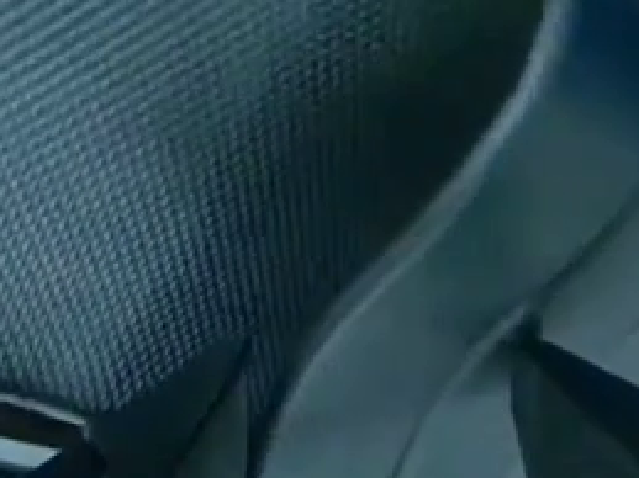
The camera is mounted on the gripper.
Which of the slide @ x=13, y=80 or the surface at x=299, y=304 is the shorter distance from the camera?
The slide @ x=13, y=80 sits closer.

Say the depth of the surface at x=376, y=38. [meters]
0.123 meters.

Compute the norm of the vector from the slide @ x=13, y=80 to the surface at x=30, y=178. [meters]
That's roughly 0.017 meters.

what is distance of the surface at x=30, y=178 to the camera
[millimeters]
I'd estimate 125 millimeters.

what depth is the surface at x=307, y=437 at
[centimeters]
That's 11.4 centimeters.

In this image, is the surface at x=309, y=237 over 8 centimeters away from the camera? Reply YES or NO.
YES

